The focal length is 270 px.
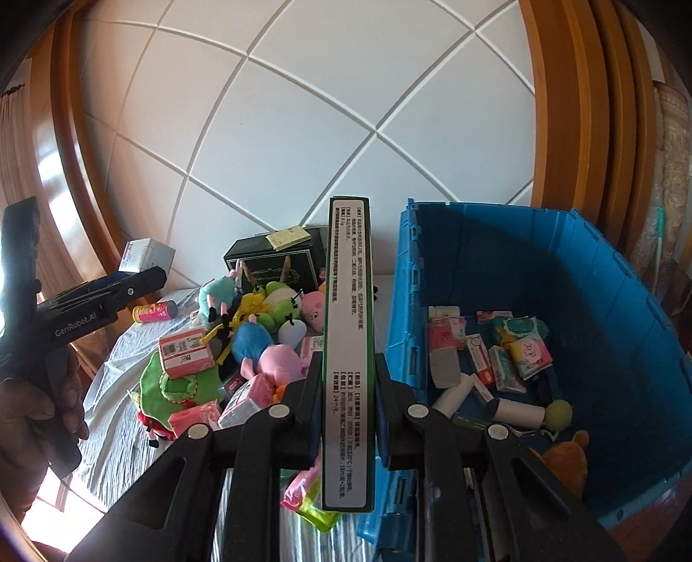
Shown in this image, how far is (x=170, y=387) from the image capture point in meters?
0.468

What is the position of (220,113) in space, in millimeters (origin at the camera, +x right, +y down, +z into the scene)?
(-358, -518, 573)

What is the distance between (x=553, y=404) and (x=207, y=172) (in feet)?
3.554

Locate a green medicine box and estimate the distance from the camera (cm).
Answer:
(347, 346), 10.6 cm

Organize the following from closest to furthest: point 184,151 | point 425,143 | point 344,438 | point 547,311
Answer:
point 344,438 < point 547,311 < point 425,143 < point 184,151

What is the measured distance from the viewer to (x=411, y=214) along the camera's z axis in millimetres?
448

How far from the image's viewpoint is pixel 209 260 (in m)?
0.913

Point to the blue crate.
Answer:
[606, 303]

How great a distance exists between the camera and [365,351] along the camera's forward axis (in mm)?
105

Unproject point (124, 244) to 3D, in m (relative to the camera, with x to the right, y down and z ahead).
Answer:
(-0.933, -0.205, 0.825)

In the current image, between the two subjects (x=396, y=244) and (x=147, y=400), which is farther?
(x=396, y=244)

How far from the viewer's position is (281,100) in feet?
1.814

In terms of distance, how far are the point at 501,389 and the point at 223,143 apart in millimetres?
941

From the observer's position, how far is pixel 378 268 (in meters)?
0.859

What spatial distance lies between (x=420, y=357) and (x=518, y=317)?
1.786ft

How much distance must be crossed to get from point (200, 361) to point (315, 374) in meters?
0.507

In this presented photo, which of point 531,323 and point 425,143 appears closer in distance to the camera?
point 531,323

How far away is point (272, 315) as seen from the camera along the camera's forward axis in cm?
62.8

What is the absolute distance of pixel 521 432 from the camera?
0.369 meters
